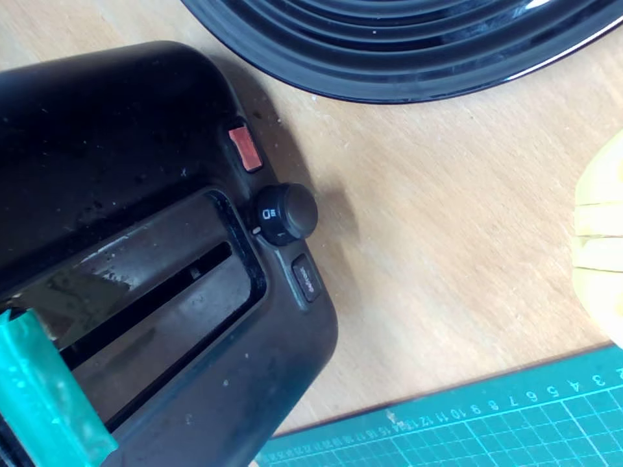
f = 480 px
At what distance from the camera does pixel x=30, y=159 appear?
19.3 centimetres
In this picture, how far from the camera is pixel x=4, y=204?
18.1 centimetres
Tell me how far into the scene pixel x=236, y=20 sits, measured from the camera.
28.6 centimetres
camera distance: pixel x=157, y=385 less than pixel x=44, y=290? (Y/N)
N
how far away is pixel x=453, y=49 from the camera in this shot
23.7 centimetres
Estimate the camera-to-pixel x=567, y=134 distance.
24.5 centimetres
